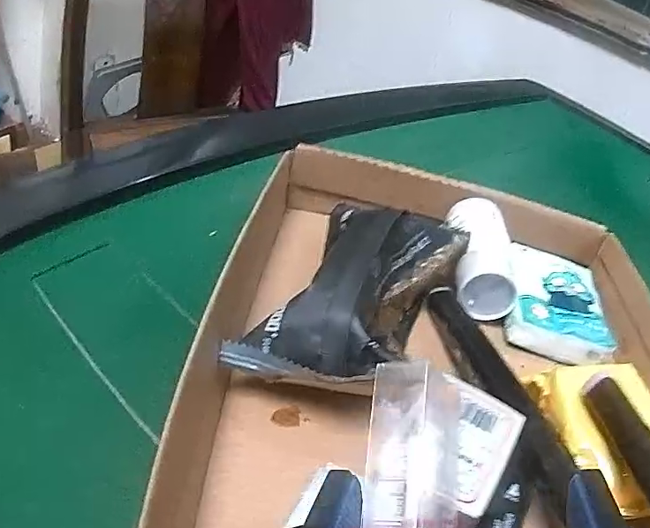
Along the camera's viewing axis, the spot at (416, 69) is 155.9 cm out.
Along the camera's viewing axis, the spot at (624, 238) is 38.1 cm out.
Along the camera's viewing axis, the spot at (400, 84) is 160.7 cm out.
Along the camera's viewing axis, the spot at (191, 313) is 23.3 cm out.
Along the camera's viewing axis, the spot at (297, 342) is 18.2 cm out.
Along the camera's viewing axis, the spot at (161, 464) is 13.1 cm out.
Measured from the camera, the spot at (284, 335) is 18.5 cm away.
